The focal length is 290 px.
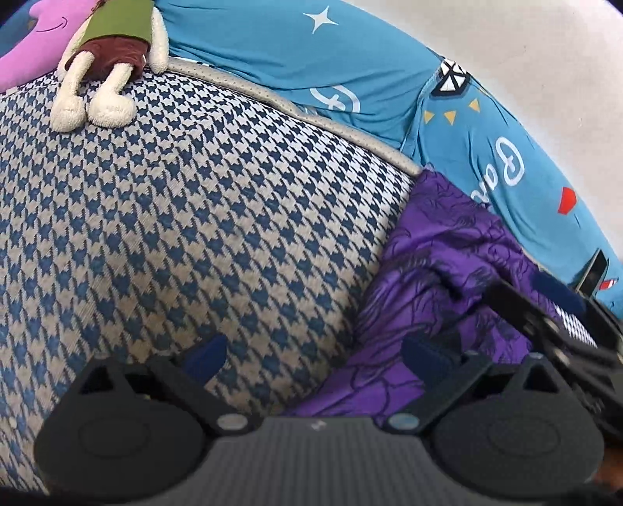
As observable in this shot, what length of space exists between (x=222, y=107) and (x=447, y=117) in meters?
0.308

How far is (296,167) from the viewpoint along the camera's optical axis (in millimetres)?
296

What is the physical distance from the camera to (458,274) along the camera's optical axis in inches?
8.57

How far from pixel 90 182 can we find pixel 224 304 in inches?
6.73

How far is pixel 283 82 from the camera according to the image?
0.346 m

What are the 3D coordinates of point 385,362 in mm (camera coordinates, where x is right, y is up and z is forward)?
(45, -64, 185)

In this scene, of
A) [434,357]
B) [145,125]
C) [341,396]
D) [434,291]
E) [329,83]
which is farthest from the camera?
[329,83]

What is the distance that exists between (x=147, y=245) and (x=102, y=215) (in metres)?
0.053

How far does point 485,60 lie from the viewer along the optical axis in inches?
13.32

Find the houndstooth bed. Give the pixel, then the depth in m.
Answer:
[195,234], 0.217 m

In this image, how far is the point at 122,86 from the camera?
0.223 m

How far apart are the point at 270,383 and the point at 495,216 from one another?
28.4 centimetres

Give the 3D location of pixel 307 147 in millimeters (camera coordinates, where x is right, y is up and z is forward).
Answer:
(-13, 141, 320)

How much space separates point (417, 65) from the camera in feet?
1.031

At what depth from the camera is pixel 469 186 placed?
0.411 m

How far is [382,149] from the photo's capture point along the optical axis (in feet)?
1.236

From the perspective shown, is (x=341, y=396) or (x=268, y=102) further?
(x=268, y=102)
